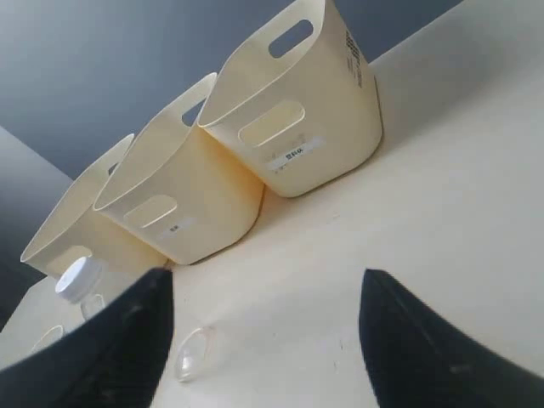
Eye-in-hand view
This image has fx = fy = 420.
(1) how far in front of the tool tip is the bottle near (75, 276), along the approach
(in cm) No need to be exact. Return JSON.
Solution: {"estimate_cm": 21}
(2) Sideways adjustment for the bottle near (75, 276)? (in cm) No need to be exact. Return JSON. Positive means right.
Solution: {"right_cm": -16}
